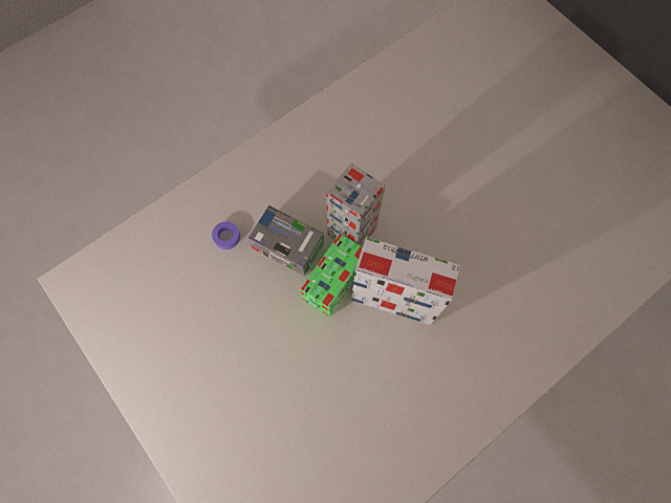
(1) How far away from the viewer does the box @ x=353, y=204 sit, in inches? Format: JSON
Solution: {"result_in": 34.7}
(2) What is the depth value of pixel x=234, y=243, in inches? Format: JSON
Solution: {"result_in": 41.6}
(3) Camera distance of pixel x=263, y=267, in inches? Format: JSON
Solution: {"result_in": 41.5}
(4) Is pixel x=329, y=235 in front of pixel x=175, y=167, as seen from the camera? Format: JSON
Solution: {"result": true}
(5) Say the depth of pixel x=511, y=60. (in inches) Format: JSON
Solution: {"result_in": 48.2}
(6) I need the actual distance from pixel x=263, y=267 to the box @ x=353, y=204, not the on-screen one. (in inches) Format: JSON
Solution: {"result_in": 10.7}
